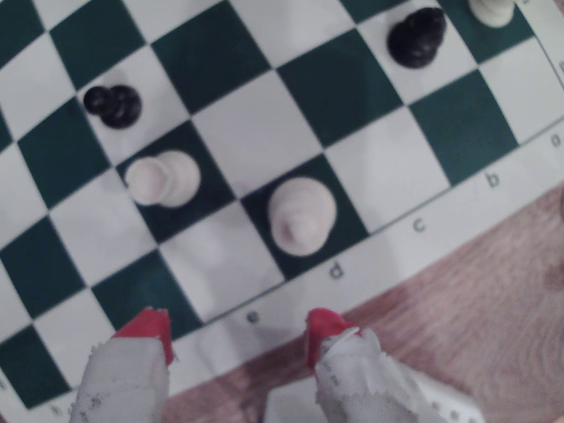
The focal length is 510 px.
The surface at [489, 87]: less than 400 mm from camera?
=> yes
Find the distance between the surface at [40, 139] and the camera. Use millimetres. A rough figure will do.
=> 189 mm
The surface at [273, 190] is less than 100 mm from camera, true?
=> no
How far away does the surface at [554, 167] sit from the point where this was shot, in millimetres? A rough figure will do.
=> 180 mm
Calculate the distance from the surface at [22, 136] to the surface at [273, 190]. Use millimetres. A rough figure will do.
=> 112 mm
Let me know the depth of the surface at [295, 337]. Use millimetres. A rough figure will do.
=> 191 mm
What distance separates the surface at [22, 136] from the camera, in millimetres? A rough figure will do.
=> 189 mm
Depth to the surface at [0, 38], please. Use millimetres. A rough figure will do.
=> 186 mm
